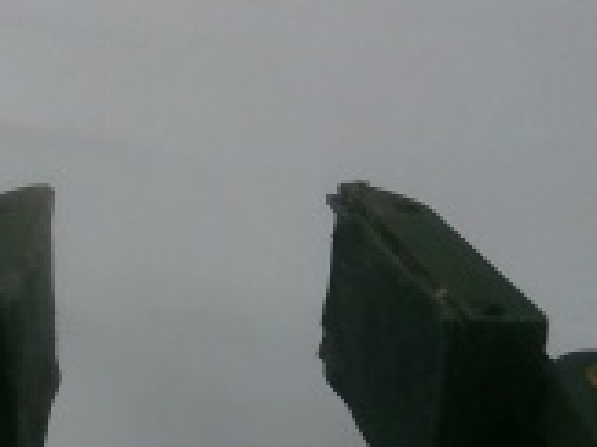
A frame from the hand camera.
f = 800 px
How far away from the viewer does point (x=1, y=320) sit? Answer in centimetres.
7.2 centimetres
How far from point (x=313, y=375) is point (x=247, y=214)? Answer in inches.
2.2 inches
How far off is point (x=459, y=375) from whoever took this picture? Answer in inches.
3.0 inches
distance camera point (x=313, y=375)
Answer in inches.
7.9 inches
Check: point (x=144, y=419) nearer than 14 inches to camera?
yes
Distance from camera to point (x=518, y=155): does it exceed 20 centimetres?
yes
